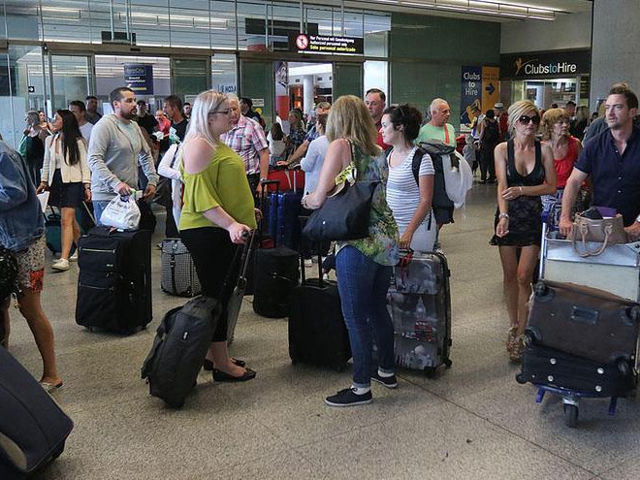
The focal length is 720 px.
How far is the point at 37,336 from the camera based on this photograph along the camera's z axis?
4.06m

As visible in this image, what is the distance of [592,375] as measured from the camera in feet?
10.9

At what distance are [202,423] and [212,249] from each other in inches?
35.1

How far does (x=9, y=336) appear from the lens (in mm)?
4795

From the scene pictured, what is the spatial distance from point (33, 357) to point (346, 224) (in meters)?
2.42

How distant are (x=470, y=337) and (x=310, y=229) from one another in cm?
187

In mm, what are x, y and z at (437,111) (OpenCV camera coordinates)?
(1215, -1330, 7420)

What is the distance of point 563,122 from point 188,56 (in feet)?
39.2

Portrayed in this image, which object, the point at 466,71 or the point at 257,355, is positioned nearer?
the point at 257,355

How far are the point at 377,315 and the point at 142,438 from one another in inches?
51.7

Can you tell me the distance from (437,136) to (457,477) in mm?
4927

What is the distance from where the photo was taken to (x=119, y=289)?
4.97 m

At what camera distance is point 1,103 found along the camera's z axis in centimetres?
1369

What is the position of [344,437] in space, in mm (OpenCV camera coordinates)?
(118, 942, 3449)

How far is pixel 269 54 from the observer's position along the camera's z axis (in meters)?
17.2

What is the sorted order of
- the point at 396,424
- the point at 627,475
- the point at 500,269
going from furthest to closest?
the point at 500,269 > the point at 396,424 > the point at 627,475

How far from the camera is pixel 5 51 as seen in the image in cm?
1381

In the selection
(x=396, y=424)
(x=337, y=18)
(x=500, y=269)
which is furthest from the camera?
(x=337, y=18)

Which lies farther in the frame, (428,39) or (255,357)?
(428,39)

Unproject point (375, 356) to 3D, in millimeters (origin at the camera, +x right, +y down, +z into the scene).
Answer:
(326, 678, 4212)

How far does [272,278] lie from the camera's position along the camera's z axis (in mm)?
5405

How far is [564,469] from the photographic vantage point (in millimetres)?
3086

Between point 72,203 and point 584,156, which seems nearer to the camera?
point 584,156
